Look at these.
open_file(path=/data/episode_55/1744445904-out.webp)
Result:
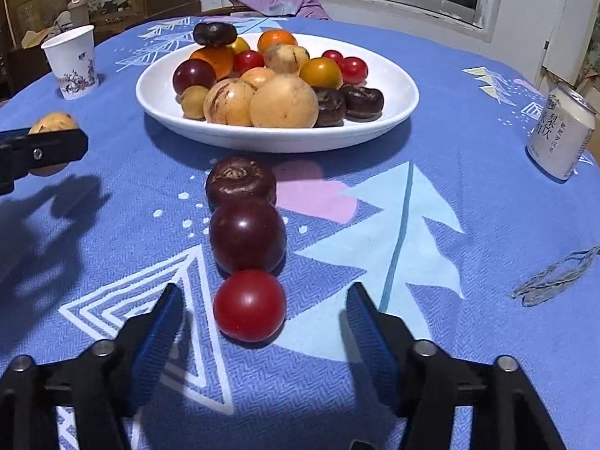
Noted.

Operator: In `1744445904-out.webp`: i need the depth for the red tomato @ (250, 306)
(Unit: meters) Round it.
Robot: 0.12 m
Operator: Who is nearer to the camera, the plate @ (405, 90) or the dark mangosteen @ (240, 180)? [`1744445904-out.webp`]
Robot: The dark mangosteen
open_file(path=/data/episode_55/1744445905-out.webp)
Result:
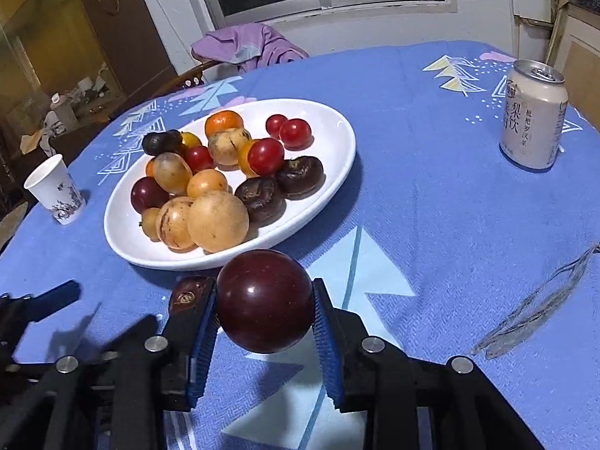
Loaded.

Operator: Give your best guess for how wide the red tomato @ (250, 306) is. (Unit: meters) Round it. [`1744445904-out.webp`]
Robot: 0.03 m
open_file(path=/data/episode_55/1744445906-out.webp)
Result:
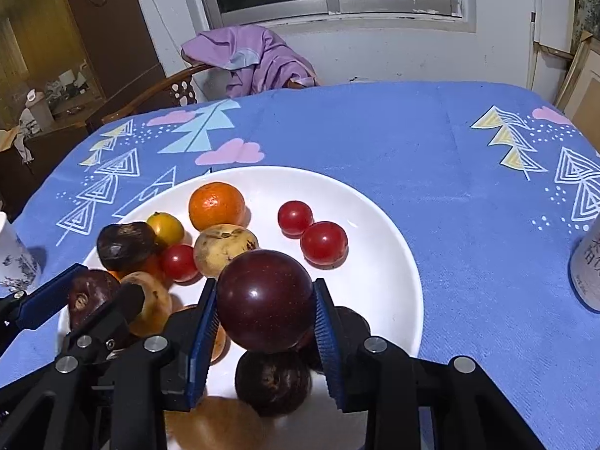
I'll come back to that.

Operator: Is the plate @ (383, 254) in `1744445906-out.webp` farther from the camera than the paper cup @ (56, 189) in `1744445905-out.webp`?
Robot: No
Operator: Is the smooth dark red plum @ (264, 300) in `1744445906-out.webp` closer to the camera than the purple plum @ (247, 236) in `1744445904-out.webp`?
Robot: Yes
